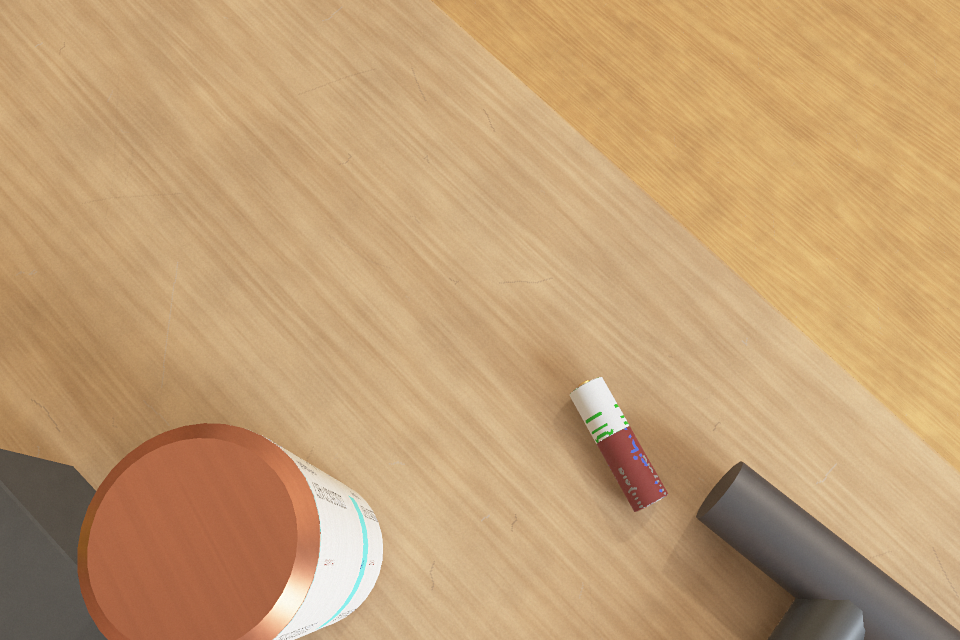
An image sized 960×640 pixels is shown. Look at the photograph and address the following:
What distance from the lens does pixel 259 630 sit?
17.3 centimetres

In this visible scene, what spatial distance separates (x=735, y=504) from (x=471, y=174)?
0.169 meters

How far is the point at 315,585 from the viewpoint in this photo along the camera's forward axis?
0.184 metres

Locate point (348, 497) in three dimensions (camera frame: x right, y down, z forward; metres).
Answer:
(-0.040, 0.054, 0.249)

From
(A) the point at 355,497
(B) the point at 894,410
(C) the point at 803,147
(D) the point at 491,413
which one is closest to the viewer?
(A) the point at 355,497

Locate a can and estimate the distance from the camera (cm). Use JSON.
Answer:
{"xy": [223, 541], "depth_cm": 17.7}

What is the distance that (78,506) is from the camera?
28.0 centimetres

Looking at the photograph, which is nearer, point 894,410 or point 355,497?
point 355,497

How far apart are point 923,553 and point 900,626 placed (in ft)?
0.142

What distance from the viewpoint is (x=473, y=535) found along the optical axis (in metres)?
0.307

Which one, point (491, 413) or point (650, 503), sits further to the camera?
point (491, 413)

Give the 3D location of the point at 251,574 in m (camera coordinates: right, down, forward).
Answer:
(-0.049, 0.054, 0.175)

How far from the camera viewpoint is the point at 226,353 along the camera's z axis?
32.7 cm

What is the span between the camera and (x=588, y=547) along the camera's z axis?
30.6cm

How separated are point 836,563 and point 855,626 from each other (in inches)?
0.82

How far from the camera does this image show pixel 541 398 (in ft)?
1.056

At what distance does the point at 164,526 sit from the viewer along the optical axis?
17.8 cm

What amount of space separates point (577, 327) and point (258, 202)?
0.143m
